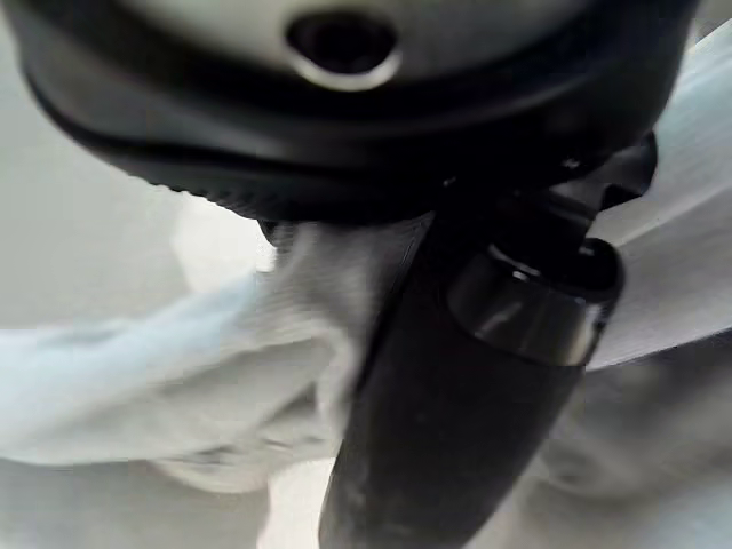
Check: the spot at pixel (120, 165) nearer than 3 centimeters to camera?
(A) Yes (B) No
(B) No
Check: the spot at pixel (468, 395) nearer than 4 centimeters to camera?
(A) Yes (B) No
(B) No
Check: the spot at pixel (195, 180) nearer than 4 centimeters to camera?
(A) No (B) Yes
(A) No
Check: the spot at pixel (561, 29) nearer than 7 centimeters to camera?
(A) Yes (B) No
(A) Yes
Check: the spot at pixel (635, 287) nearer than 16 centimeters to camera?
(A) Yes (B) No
(A) Yes
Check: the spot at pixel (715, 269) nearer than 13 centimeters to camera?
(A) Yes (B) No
(A) Yes
